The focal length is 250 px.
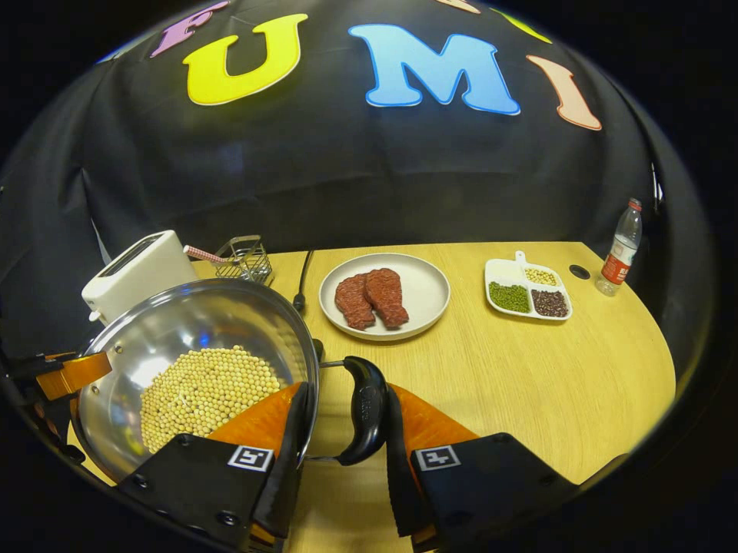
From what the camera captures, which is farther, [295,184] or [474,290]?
[295,184]

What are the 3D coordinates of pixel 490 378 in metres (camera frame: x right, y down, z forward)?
(0.157, 0.143, 0.262)

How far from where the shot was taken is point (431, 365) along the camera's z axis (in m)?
0.294

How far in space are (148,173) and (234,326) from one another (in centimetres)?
60.2

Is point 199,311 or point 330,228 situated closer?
point 199,311

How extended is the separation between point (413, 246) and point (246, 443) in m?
0.542

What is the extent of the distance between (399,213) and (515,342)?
0.392m

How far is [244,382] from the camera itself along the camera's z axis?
186 mm

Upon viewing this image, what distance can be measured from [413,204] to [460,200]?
0.112 metres

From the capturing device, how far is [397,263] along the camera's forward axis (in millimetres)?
475

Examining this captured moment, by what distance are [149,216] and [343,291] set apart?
1.976 feet

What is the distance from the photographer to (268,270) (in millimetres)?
471

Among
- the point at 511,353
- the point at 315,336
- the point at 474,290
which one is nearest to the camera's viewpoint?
the point at 511,353

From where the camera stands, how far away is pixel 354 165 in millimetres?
485

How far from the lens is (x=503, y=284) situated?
1.305 feet

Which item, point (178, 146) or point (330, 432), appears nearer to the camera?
point (330, 432)

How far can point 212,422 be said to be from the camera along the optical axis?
0.142 metres

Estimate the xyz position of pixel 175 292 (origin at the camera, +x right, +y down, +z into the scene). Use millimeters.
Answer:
(-221, 19, 220)

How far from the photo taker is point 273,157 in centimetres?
46.9

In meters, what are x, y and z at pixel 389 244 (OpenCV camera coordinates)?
(0.051, -0.088, 0.598)

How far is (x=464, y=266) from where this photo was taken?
478mm

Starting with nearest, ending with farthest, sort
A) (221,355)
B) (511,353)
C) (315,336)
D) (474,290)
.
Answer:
(221,355), (511,353), (315,336), (474,290)

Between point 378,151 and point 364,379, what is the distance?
49.9 centimetres
